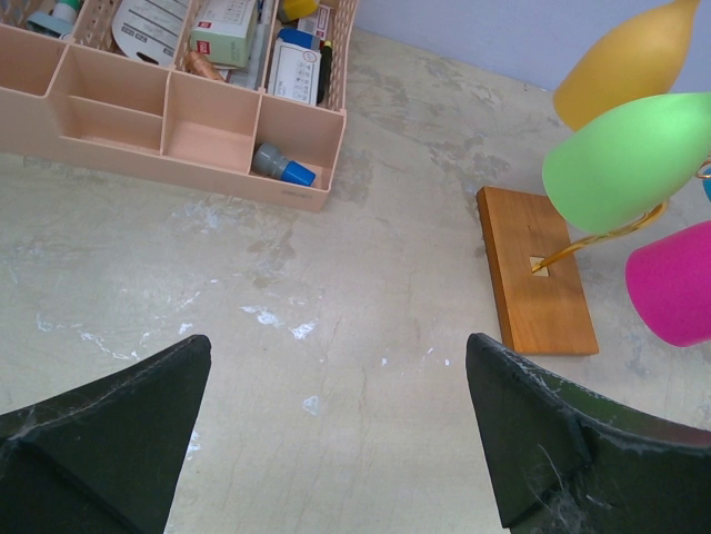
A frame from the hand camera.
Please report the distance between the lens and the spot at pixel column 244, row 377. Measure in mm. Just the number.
386
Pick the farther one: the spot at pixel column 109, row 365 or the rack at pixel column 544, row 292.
rack at pixel column 544, row 292
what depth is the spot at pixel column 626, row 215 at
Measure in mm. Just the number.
314
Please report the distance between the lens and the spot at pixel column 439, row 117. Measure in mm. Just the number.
599
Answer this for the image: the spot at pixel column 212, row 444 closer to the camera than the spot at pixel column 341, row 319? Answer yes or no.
Yes.
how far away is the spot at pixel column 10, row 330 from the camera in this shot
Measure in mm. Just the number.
341
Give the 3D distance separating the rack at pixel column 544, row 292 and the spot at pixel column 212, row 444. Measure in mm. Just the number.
393
